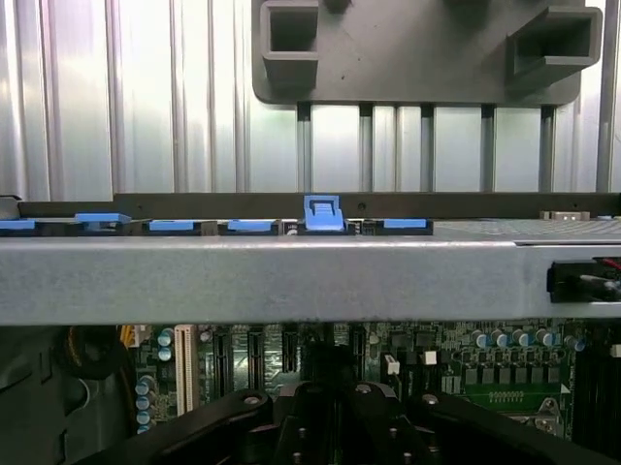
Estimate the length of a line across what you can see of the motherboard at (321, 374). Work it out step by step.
Physical size: about 27.1 cm
Edge pixels: (136, 372), (572, 379)
Size in the image = sqrt((572 - 136)^2 + (379 - 372)^2) = 436 px
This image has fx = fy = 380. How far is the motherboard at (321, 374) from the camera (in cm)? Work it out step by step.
Depth = focal length * physical size / size in the image = 380 * 27.1 / 436 = 23.6 cm
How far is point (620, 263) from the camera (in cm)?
8.1
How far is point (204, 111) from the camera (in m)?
0.238
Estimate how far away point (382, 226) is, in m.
0.099
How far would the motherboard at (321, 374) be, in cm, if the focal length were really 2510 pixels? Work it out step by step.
Depth = focal length * physical size / size in the image = 2510 * 27.1 / 436 = 156.0 cm
